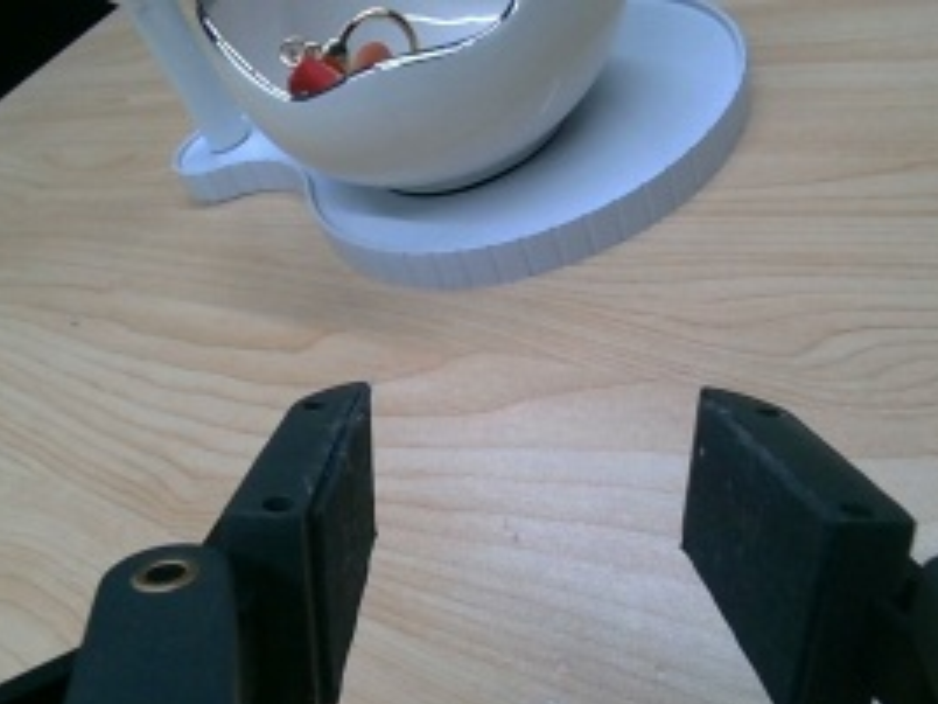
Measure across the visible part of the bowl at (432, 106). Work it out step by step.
True size ≈ 10.7 cm
Opposite edges: (232, 96), (582, 96)
Apparent size = 582 - 232 = 350 px
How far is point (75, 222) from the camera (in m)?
0.386
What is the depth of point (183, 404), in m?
0.259
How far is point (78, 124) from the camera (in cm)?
48.0
